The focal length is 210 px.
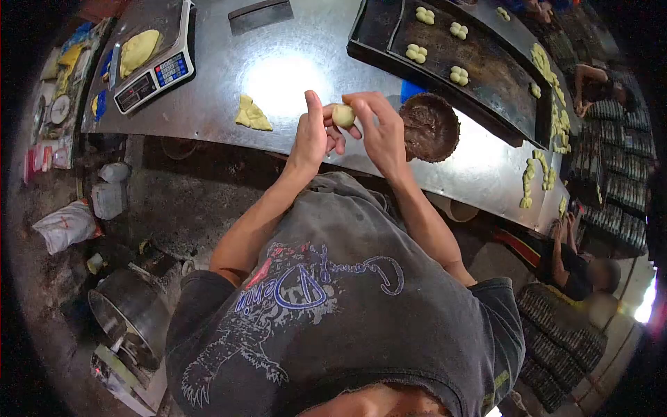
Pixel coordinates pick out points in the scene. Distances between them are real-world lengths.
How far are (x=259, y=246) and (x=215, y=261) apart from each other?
10.6 cm

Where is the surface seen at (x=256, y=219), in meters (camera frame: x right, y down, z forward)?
(-0.121, 0.008, 0.307)

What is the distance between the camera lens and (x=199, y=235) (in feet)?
4.324

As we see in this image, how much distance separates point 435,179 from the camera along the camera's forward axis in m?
0.656

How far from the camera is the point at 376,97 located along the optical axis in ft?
0.911

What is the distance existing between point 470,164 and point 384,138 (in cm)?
55.6

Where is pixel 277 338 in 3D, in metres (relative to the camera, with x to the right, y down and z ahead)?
(-0.047, 0.101, 0.146)

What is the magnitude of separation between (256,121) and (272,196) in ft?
1.097

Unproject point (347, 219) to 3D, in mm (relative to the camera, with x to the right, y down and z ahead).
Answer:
(16, 9, 306)

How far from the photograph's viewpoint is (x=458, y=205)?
3.820 feet

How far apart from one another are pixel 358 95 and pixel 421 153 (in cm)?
35.6

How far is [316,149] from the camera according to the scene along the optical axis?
11.48 inches

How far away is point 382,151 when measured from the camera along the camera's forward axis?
0.297 m

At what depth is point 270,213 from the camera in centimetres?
30.4

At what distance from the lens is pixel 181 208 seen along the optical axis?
1256mm

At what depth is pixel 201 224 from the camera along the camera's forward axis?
1.304 m
